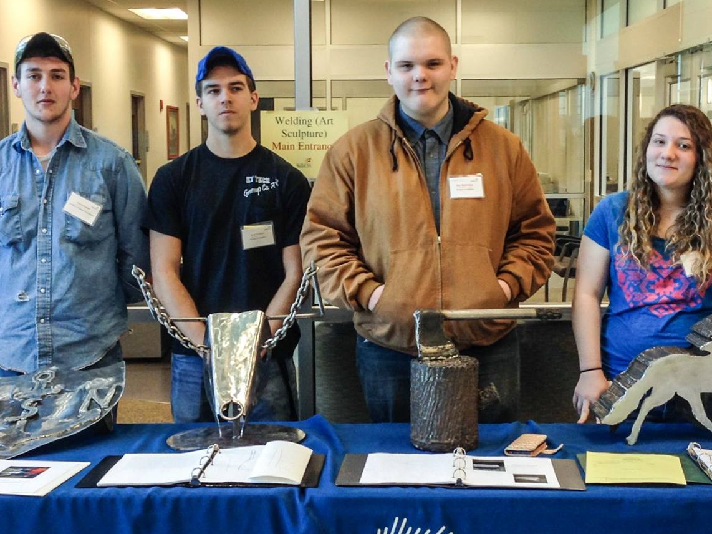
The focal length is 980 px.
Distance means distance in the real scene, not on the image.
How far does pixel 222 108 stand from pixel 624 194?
107cm

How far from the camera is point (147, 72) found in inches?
155

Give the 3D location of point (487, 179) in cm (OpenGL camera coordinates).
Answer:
(33, 22, -250)

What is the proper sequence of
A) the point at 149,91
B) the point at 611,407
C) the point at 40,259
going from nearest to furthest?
the point at 611,407 → the point at 40,259 → the point at 149,91

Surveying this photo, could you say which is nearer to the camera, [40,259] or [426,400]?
[426,400]

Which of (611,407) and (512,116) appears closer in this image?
(611,407)

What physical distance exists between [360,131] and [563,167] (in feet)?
5.66

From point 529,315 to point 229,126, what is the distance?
39.8 inches

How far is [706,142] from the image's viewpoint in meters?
2.30

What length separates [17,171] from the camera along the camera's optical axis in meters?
2.64

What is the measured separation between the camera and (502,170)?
254 cm

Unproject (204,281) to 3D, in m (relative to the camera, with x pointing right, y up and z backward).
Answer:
(-0.42, -0.04, -2.71)

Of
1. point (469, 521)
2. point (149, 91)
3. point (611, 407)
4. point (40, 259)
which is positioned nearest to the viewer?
point (469, 521)

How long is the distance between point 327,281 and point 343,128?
1.10 m

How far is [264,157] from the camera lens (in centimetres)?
276

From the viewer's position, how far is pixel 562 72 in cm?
409

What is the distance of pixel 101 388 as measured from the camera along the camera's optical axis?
7.35 feet

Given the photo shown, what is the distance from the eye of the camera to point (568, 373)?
3.50 m

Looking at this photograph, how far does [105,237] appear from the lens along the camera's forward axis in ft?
8.80

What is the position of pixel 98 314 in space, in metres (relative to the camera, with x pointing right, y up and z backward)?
(-0.70, -0.13, -2.66)

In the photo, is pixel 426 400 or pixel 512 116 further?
pixel 512 116

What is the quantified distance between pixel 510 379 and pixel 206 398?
2.68ft

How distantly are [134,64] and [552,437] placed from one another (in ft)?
8.89
